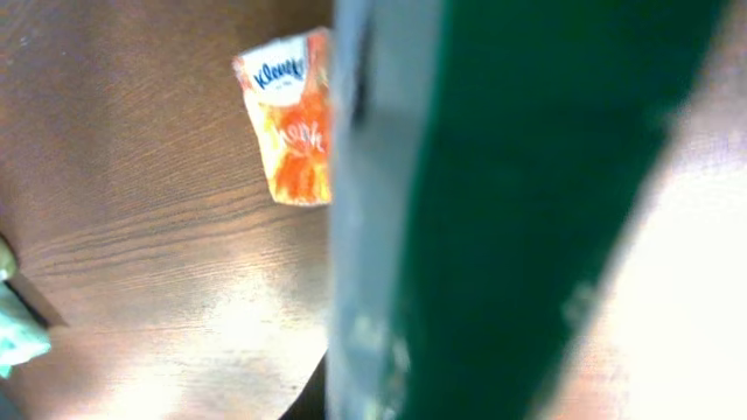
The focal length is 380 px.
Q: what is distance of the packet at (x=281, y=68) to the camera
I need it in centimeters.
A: The depth is 16.6cm.
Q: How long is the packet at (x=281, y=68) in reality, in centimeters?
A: 7.8cm.
